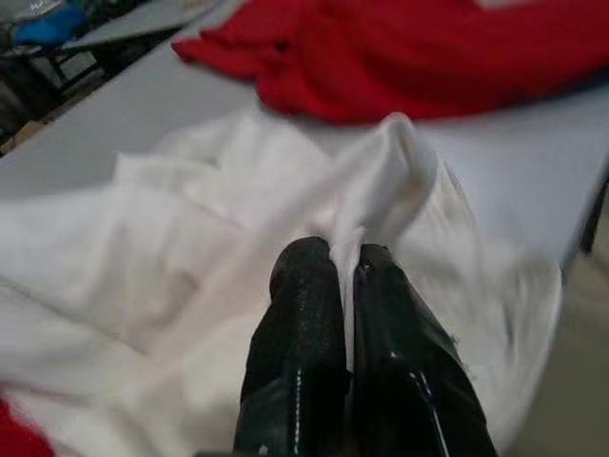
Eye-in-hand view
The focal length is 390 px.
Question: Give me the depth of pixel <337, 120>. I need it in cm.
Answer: 27.9 centimetres

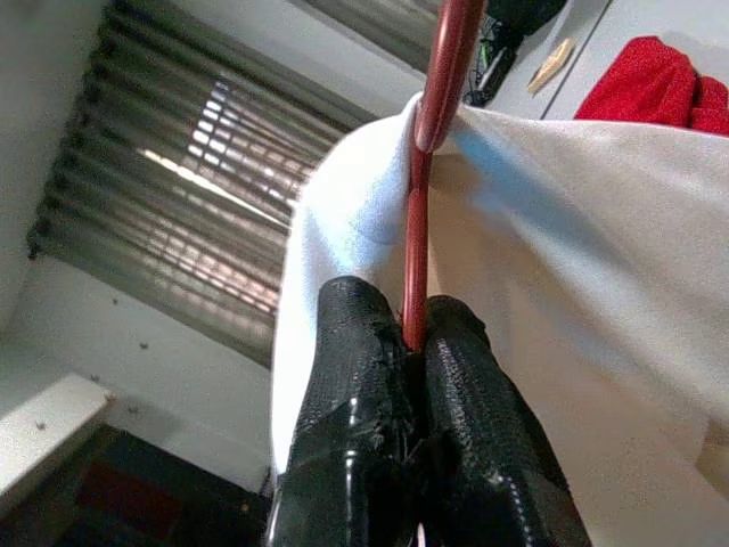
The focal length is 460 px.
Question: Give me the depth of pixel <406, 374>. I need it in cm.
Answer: 6.9 centimetres

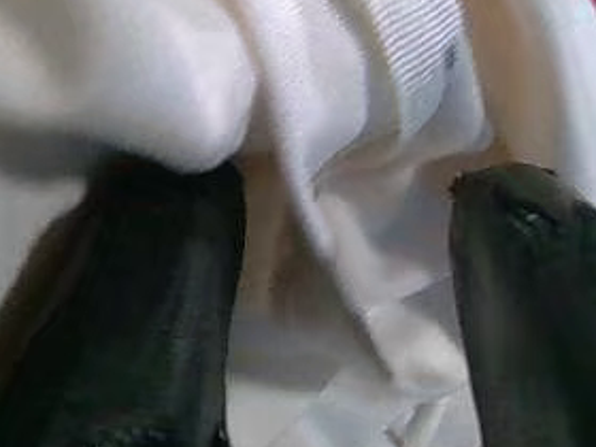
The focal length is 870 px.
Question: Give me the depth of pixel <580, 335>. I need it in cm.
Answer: 7.2 centimetres

